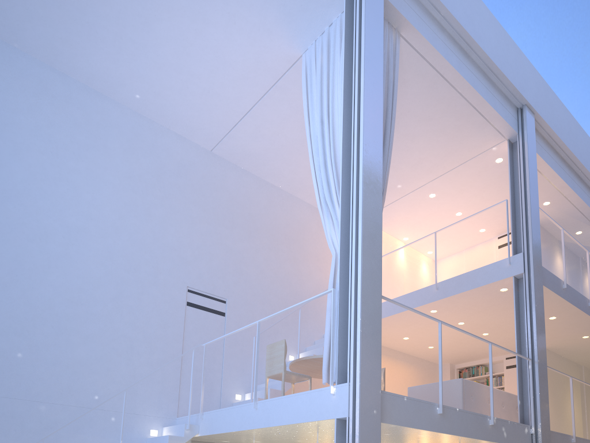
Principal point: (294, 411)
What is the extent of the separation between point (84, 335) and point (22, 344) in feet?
1.29

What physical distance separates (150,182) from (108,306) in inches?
43.1

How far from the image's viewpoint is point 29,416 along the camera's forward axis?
2999 mm

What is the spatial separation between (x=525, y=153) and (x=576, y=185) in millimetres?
1175

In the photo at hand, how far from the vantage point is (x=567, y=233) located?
164 inches

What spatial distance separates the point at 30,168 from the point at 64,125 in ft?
1.46

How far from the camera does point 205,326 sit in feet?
12.8

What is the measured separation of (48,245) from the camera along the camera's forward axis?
3177 mm

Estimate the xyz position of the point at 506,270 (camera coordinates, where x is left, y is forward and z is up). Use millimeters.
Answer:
(-1644, 3691, 1101)

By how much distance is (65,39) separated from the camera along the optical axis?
310cm

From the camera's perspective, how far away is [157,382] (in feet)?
11.7

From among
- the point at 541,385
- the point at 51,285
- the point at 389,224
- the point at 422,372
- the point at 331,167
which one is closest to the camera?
the point at 331,167

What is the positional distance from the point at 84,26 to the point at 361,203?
2.29 meters

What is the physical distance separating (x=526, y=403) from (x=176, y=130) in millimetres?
3509

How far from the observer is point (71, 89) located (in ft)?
11.1

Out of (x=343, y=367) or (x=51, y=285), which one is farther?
(x=51, y=285)

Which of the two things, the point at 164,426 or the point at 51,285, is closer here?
the point at 51,285

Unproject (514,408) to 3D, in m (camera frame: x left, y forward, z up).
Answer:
(-1.85, 3.98, 0.04)

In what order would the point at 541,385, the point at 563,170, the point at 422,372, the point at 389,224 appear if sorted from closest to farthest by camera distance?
the point at 541,385, the point at 563,170, the point at 389,224, the point at 422,372

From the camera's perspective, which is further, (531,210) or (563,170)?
(563,170)

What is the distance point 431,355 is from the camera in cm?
579

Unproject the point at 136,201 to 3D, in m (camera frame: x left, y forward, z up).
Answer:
(1.20, 3.61, 1.61)

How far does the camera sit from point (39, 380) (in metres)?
3.06
